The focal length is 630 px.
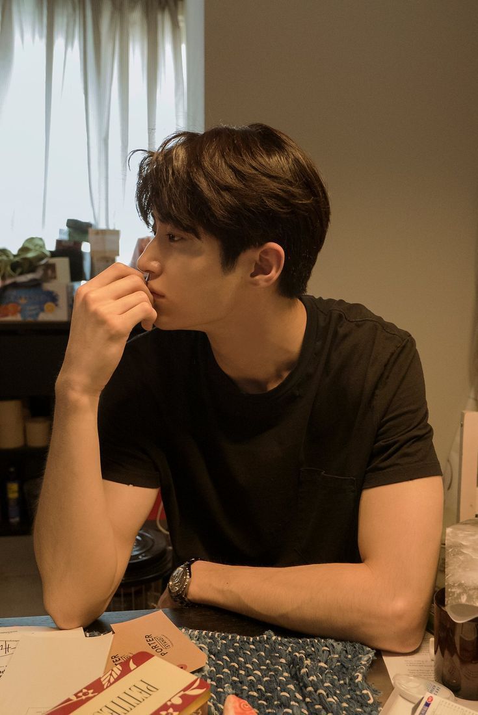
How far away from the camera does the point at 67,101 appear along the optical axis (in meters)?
3.00

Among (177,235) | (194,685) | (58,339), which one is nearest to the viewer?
(194,685)

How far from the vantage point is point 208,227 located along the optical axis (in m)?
1.11

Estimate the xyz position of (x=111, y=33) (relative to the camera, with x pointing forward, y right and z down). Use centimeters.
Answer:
(299, -60, -154)

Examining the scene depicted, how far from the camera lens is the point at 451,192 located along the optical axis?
2498 millimetres

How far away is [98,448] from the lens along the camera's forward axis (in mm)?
1049

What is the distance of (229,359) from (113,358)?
28cm

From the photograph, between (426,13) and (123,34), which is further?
(123,34)

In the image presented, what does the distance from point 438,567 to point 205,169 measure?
793mm

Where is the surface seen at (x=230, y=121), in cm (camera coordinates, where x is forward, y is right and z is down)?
(231, -3, -87)

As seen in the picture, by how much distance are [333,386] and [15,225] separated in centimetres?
229

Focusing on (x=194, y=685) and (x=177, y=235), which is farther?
(x=177, y=235)

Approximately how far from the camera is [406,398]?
46.3 inches

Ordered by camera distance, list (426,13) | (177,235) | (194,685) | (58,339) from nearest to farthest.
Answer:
(194,685)
(177,235)
(426,13)
(58,339)

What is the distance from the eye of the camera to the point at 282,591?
940 millimetres

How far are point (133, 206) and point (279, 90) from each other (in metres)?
1.05

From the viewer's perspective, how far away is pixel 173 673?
0.66 metres

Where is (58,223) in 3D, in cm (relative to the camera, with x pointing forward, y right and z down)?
(305, -87, -65)

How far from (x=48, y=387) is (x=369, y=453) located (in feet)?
6.99

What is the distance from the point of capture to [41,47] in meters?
2.98

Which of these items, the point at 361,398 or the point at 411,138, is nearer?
the point at 361,398

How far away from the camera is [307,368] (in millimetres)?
1244

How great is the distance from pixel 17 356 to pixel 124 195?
3.04 ft
